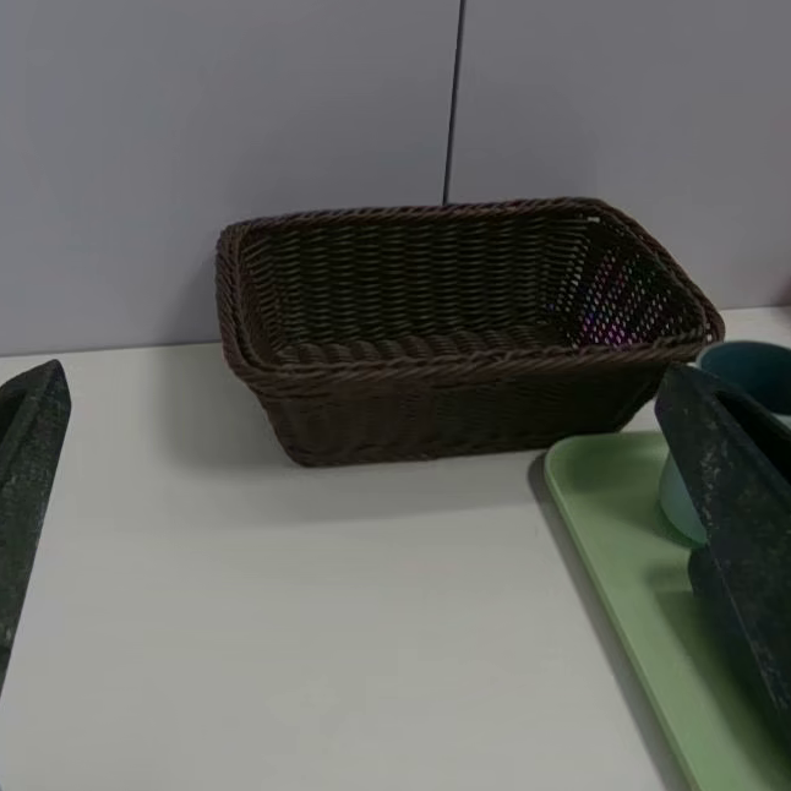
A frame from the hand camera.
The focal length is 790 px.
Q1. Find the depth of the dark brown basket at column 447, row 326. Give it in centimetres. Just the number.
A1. 62.1

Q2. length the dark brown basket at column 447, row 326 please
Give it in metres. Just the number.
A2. 0.295

